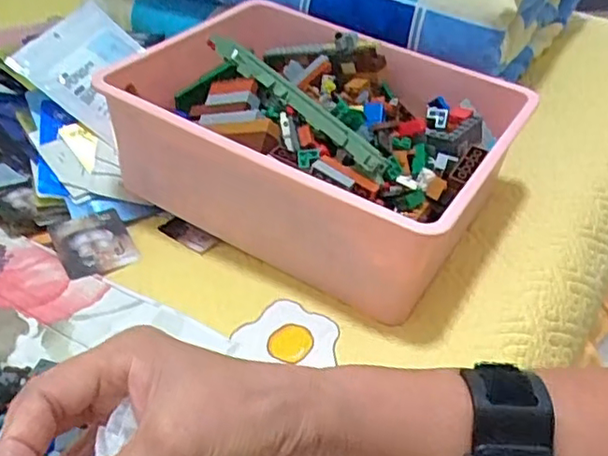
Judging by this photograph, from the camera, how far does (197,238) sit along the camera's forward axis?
0.53 meters

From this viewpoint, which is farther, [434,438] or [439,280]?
[439,280]

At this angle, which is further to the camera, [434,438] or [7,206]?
[7,206]

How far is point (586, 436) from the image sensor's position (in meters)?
0.27

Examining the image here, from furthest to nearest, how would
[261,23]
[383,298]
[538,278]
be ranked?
[261,23], [538,278], [383,298]

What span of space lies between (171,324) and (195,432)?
8.69 inches

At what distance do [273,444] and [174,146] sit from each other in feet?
0.93

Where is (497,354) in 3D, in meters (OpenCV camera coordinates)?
(0.139, 0.091, 0.446)

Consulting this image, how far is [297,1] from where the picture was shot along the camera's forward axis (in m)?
0.67

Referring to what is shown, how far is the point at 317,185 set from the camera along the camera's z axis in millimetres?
416

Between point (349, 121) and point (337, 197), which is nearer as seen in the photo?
point (337, 197)

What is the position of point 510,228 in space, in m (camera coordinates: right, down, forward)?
(0.182, 0.000, 0.545)

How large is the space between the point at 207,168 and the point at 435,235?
0.602 feet

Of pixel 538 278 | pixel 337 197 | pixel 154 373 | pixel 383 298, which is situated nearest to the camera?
pixel 154 373

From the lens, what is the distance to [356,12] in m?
0.66

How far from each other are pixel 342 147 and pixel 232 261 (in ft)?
0.44

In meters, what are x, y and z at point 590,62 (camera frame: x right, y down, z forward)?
(0.401, -0.232, 0.863)

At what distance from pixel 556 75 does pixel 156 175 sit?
565 mm

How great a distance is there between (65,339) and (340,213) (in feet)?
0.71

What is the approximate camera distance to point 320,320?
459 millimetres

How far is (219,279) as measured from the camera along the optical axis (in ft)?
1.66

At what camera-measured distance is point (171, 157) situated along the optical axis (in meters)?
0.49

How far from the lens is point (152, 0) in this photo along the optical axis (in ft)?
2.44
